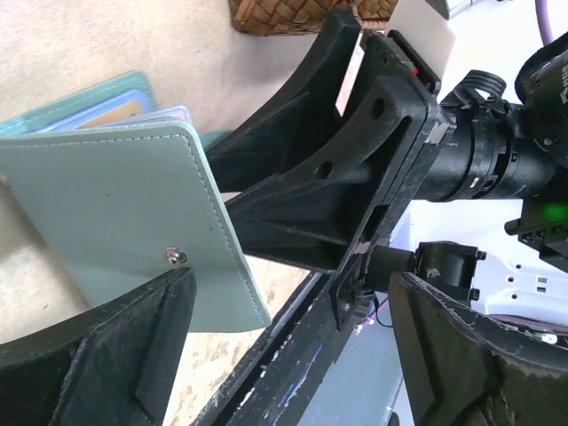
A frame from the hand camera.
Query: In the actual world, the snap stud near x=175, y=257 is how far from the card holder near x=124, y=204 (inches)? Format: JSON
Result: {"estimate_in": 1.1}
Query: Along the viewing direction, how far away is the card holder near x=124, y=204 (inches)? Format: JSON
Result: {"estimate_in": 5.2}
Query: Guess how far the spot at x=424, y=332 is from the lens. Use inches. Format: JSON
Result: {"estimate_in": 4.1}
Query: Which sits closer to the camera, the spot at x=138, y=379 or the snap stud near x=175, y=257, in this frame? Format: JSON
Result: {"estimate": "spot at x=138, y=379"}
